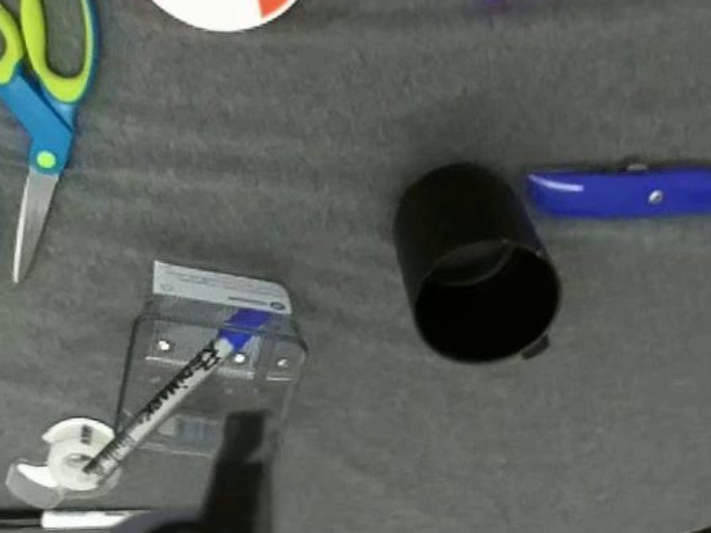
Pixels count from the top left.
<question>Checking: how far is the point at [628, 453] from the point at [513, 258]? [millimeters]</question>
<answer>253mm</answer>
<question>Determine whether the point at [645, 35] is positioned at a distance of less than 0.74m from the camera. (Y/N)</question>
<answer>Y</answer>
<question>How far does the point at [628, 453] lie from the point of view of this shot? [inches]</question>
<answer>30.0in</answer>
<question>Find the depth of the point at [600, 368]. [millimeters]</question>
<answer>711mm</answer>
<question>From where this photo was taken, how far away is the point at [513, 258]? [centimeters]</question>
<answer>59.5cm</answer>
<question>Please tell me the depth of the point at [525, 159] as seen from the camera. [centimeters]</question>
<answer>61.3cm</answer>
